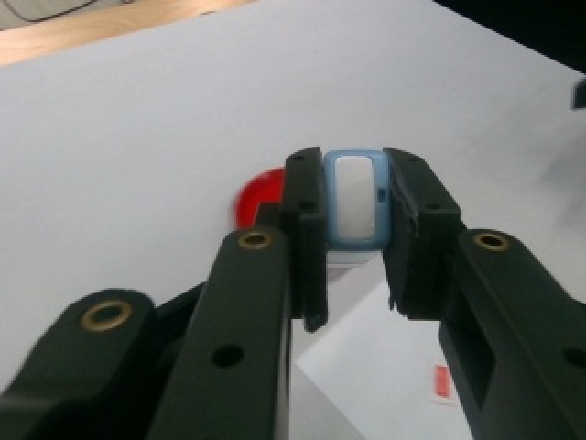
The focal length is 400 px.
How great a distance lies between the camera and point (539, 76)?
1.334ft

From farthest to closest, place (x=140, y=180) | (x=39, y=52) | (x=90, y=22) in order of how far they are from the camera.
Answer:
(x=90, y=22), (x=39, y=52), (x=140, y=180)

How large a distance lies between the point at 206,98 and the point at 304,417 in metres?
0.25

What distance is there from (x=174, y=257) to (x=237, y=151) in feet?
0.31

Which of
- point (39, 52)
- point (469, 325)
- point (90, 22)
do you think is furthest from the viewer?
point (90, 22)

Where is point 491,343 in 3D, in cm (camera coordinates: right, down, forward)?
(3.2, 2.0, 6.2)

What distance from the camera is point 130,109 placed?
309mm

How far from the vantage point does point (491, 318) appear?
0.06 m

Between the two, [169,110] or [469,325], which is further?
[169,110]

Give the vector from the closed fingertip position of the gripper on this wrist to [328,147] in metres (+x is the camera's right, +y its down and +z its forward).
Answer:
(0.014, -0.050, 0.194)

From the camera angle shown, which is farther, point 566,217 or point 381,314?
point 566,217

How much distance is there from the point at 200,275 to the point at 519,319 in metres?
0.19

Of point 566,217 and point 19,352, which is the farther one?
point 566,217

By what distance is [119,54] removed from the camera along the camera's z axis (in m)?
0.35

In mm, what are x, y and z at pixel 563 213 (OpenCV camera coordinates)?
(199, -5, 276)

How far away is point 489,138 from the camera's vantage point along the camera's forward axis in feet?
1.07

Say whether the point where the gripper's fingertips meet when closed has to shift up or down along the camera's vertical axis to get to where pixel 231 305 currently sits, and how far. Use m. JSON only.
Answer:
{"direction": "down", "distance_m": 0.018}

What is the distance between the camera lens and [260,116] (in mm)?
317

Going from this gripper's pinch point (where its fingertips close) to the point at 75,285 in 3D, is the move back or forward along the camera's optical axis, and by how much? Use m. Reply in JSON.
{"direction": "forward", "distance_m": 0.108}

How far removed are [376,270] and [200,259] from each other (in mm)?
102

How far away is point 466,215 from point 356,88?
15.7 centimetres

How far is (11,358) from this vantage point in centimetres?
19.0

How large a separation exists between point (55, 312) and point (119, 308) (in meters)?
0.17

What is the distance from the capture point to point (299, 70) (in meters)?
0.36

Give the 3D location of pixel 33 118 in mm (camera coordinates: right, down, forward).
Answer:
(-182, -72, 294)

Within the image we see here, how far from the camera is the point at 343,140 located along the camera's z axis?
1.007 ft

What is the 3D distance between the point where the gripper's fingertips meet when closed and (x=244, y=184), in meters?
0.17
